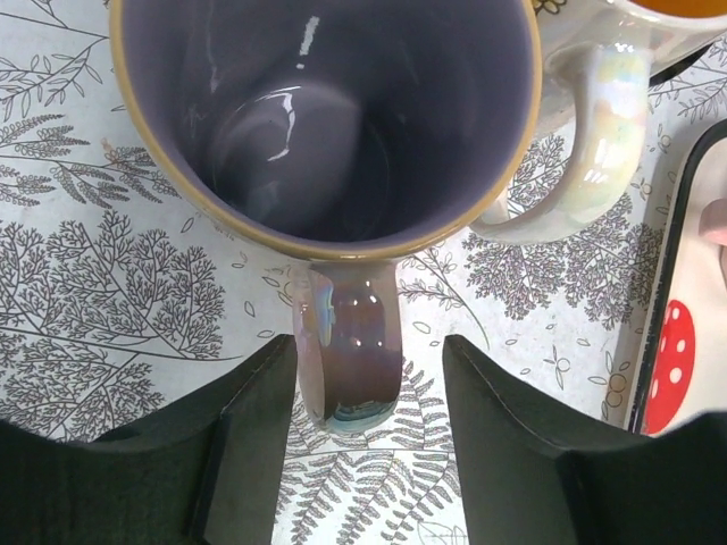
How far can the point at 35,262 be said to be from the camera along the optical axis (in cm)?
18.9

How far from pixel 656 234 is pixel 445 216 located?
0.19 m

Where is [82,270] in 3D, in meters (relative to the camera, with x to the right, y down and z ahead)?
(-0.109, -0.001, 0.191)

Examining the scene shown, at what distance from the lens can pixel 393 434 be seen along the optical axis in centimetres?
21.1

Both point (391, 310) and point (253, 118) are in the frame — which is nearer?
point (391, 310)

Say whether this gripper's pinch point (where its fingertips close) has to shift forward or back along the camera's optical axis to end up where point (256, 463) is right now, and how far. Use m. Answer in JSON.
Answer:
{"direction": "back", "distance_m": 0.052}

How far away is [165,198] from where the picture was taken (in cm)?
19.9

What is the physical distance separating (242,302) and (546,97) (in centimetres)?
13.6

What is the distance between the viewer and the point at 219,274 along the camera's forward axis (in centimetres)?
20.1

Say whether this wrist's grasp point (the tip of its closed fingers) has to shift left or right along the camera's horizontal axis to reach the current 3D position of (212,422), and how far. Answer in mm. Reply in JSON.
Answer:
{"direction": "left", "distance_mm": 27}

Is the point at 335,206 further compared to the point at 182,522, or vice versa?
the point at 335,206

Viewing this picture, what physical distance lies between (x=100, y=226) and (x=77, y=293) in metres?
0.03

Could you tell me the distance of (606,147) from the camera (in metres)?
0.12

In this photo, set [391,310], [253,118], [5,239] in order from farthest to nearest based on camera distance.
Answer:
[5,239], [253,118], [391,310]

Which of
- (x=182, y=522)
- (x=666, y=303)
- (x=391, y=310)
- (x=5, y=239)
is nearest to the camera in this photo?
(x=182, y=522)

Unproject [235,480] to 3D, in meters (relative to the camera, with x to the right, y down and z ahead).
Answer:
(-0.022, 0.035, 0.083)

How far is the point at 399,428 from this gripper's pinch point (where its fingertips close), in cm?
8.0

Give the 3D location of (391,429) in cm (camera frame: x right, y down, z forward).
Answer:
(1.2, 6.8, 21.1)

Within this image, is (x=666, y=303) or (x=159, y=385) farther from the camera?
(x=666, y=303)

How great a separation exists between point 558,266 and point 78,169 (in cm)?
21.1

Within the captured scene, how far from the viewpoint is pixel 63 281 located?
190 millimetres

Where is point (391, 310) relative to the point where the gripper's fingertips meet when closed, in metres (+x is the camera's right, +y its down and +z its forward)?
(0.004, -0.012, -0.038)

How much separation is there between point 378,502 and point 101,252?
0.15m

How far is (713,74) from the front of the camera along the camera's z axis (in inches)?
10.01

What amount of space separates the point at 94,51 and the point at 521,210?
0.19 m

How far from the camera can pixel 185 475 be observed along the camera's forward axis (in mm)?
61

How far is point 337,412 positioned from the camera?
115 millimetres
